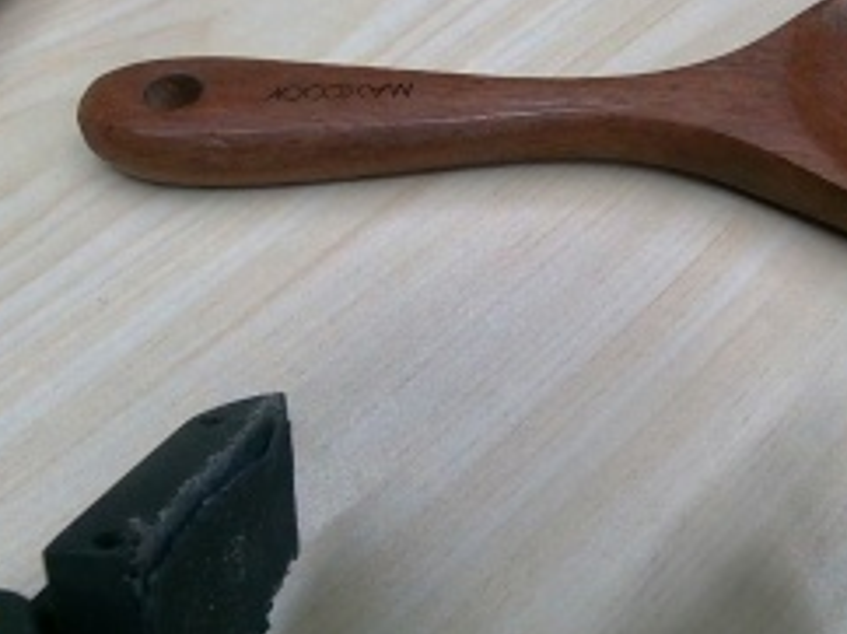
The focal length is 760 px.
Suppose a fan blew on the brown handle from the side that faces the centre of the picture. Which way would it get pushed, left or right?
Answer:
left
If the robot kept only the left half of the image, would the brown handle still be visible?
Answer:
yes
